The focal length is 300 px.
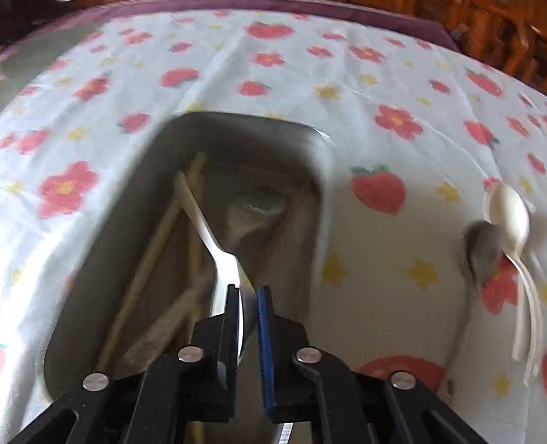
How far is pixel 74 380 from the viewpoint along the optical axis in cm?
12.6

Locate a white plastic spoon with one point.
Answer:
[209, 234]

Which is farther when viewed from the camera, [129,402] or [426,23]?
[426,23]

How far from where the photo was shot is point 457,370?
16.0 cm

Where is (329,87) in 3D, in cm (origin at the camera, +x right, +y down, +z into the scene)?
(6.7, -15.5, 32.5)

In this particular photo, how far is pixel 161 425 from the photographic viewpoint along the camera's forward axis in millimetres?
50

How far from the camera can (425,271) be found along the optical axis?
0.202 meters

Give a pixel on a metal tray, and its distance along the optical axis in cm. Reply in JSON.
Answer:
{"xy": [248, 121], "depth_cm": 20.7}

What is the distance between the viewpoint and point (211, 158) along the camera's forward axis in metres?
0.240

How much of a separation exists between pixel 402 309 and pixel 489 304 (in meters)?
0.082

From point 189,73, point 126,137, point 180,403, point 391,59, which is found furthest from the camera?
point 391,59

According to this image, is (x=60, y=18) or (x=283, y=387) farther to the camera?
(x=60, y=18)

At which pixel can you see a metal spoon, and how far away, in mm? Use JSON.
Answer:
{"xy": [483, 248], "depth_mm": 196}

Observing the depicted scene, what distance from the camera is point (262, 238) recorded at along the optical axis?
0.211 meters

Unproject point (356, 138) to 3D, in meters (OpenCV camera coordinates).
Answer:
(0.080, -0.079, 0.276)

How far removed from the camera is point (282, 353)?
8.2 centimetres

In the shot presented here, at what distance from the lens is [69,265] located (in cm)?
19.1

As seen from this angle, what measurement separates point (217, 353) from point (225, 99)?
0.281 m

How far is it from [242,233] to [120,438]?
146 mm
